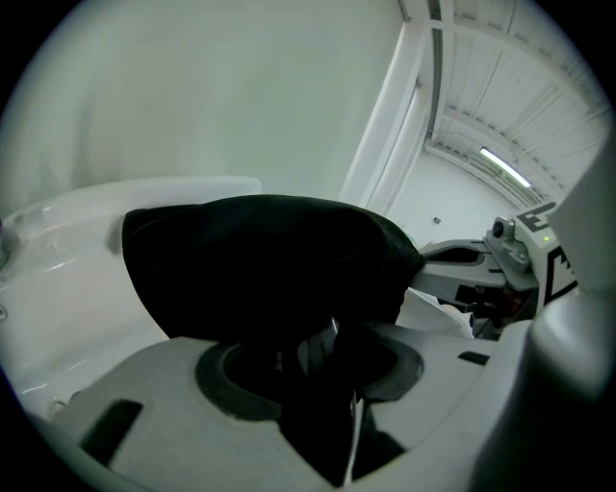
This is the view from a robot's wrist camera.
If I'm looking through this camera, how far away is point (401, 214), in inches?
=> Approx. 126.4 inches.
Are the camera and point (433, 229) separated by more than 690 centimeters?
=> No.
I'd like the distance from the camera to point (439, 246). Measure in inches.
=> Approx. 5.8 inches.
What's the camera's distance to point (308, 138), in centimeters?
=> Approx. 52.4 centimeters.
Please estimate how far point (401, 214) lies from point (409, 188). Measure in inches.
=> Approx. 26.2 inches.
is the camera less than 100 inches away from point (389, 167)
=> Yes.
